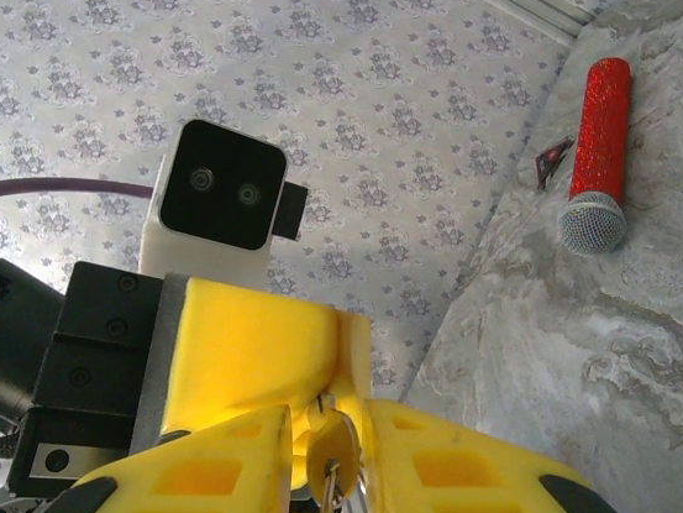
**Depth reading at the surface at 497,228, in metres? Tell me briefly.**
About 0.644 m from the camera.

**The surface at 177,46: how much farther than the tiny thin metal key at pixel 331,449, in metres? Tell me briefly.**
The surface at 177,46 sits 0.576 m further back.

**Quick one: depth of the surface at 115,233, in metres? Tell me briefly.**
Roughly 0.668 m.

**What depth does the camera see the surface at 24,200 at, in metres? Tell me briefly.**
Somewhere near 0.651 m.

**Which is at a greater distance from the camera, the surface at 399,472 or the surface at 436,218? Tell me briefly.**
Probably the surface at 436,218.

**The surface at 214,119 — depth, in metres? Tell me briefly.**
0.674 m or so.

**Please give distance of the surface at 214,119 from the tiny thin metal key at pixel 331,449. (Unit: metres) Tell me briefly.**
Around 0.656 m, point to point.

